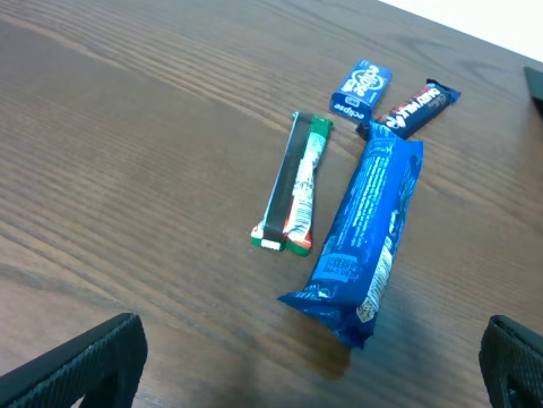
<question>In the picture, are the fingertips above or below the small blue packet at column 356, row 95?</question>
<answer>Below.</answer>
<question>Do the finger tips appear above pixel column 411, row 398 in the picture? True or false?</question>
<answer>True.</answer>
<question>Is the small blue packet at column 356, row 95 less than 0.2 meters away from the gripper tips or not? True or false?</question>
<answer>False.</answer>
